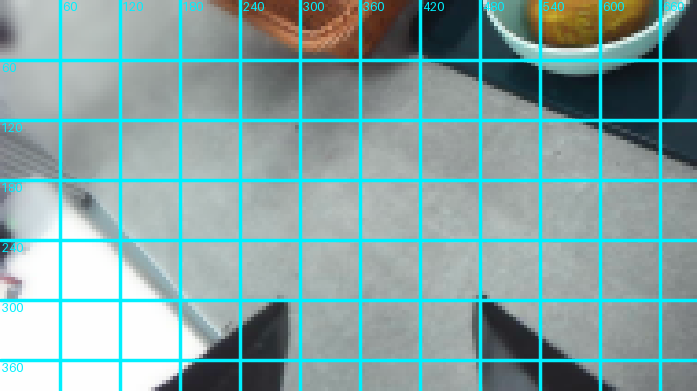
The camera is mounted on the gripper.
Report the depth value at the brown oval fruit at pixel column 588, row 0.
30.1 cm
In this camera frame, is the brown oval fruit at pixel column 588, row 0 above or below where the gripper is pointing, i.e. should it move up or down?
up
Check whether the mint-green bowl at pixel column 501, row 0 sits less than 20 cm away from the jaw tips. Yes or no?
no
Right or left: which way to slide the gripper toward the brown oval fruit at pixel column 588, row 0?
right
